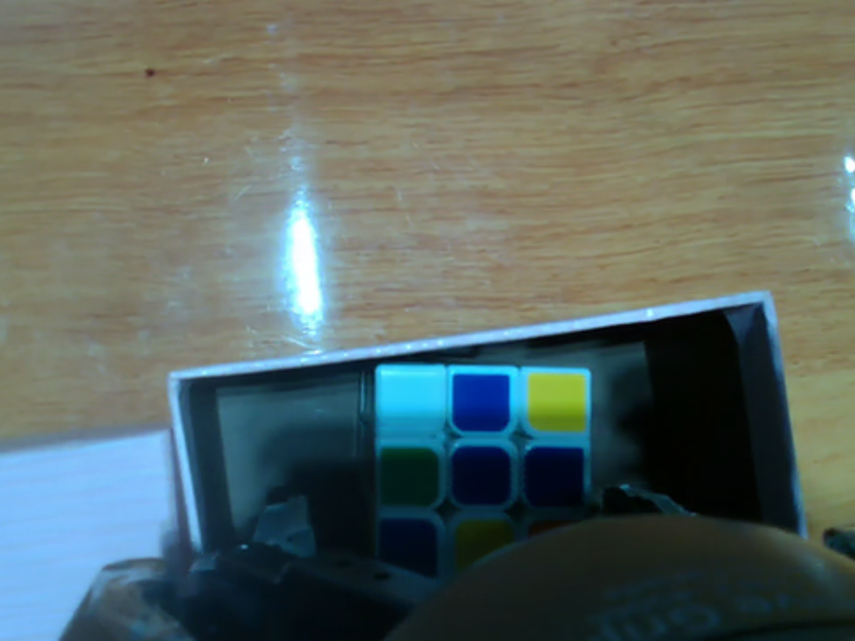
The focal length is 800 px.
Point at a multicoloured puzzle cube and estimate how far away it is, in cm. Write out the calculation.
Pixel: (481, 424)
Edges: (377, 469), (589, 473)
Size in pixels = sqrt((589 - 377)^2 + (473 - 469)^2) = 212 px
True size ≈ 5.3 cm
Depth = focal length * true size / size in pixels = 800 * 5.3 / 212 = 20.0 cm
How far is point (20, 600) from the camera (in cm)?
22.7
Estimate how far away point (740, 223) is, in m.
0.27
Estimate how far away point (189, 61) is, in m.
0.27
